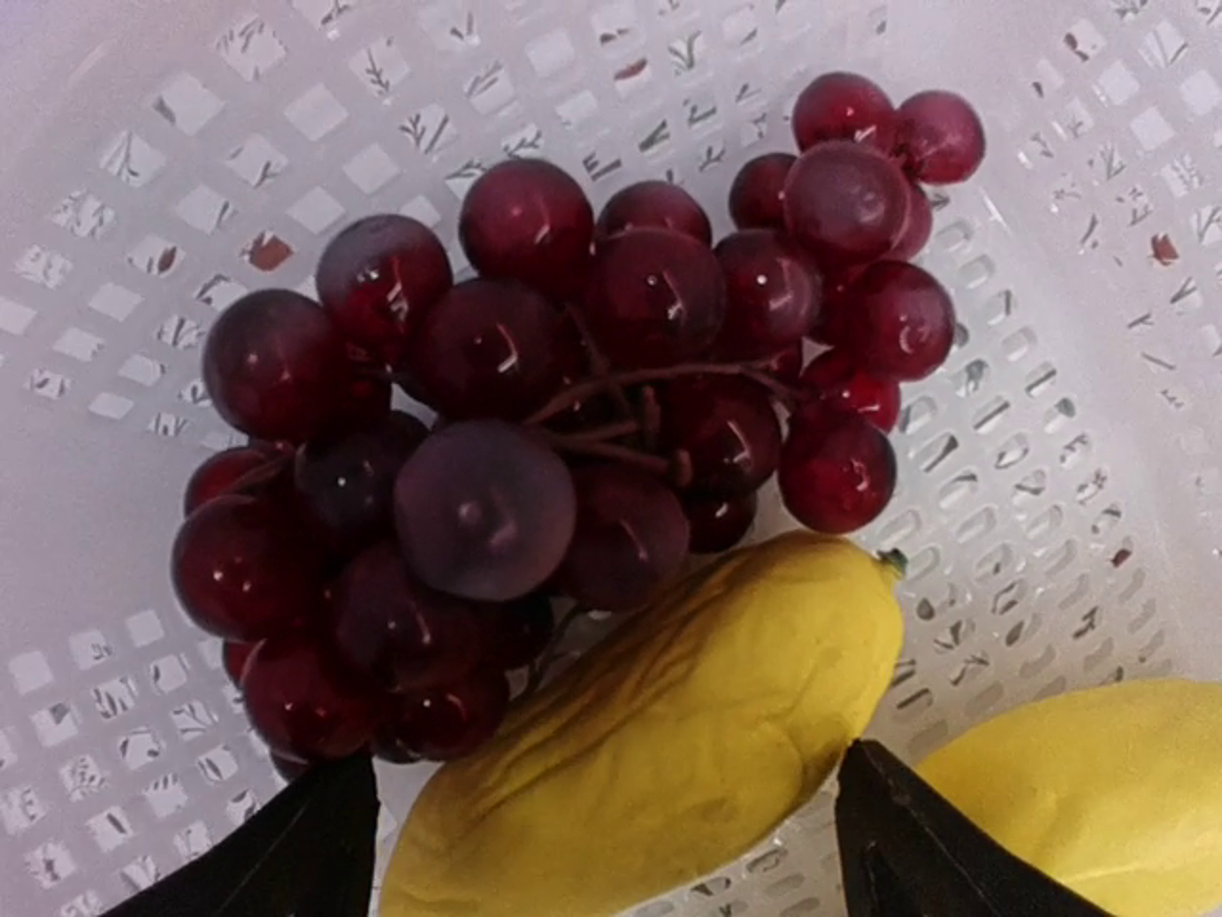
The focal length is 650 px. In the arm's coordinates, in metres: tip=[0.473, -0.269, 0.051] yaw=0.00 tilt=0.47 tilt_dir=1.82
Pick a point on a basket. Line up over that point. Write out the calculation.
Basket: at (1093, 218)
Spot straight below the gripper: (607, 779)
Error right in the picture ≈ 0.119 m
Error up in the picture ≈ 0.110 m
Picture right, in the arm's axes = (cos(yaw), sin(yaw)) = (cos(0.00), sin(0.00)) = (1.000, 0.000)
Picture up, in the arm's axes = (-sin(yaw), cos(yaw)) = (0.000, 1.000)
Move = error right * picture right + error up * picture up = 0.119 * (1.000, 0.000) + 0.110 * (0.000, 1.000) = (0.119, 0.110) m
Target = tip + move = (0.473, -0.269) + (0.119, 0.110) = (0.592, -0.159) m
Length of the move = sqrt(0.119^2 + 0.110^2) = 0.162 m
Lined up to begin with (within 0.02 m)? 0.162 >= 0.02, so no
